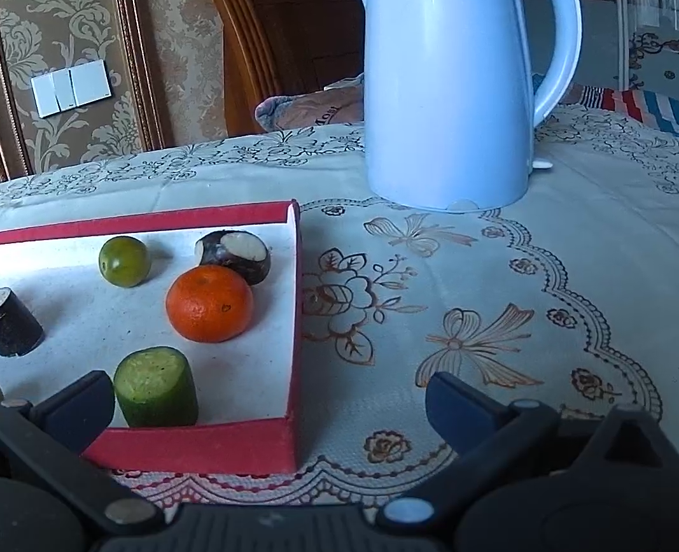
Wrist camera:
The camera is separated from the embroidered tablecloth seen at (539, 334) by 23.1 cm.
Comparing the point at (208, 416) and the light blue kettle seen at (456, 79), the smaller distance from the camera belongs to the point at (208, 416).
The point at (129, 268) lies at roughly 27.7 cm from the camera.
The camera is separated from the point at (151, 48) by 99.6 cm.
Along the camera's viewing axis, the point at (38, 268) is 31.7 cm out.
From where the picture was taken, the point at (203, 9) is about 108.6 cm away.
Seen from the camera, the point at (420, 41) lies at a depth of 32.3 cm.
